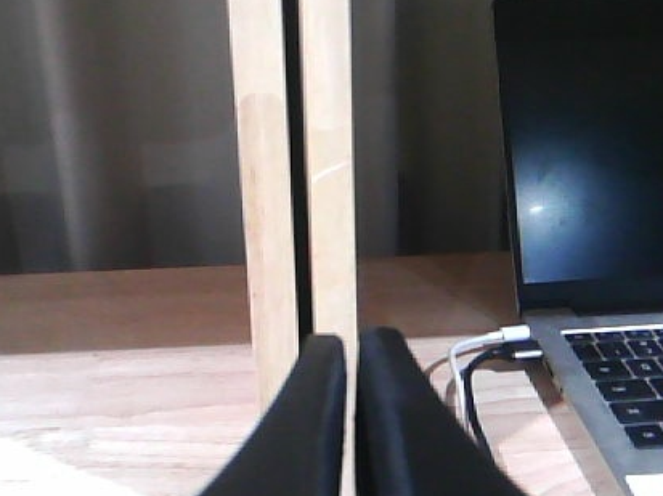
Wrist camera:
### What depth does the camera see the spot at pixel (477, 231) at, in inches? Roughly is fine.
Around 26in.

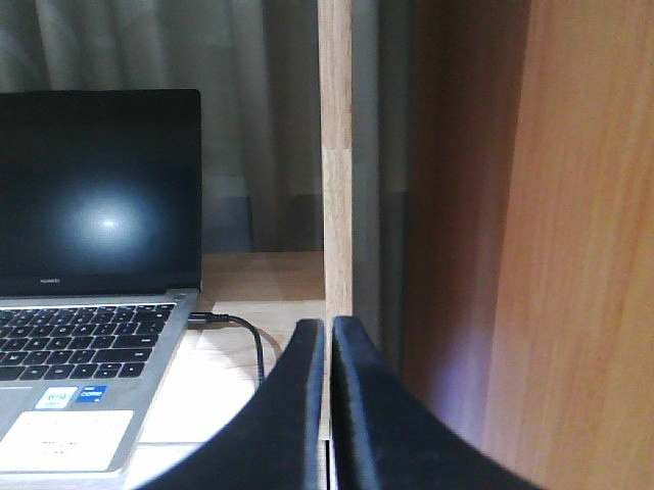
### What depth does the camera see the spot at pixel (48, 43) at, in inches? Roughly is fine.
Around 24in.

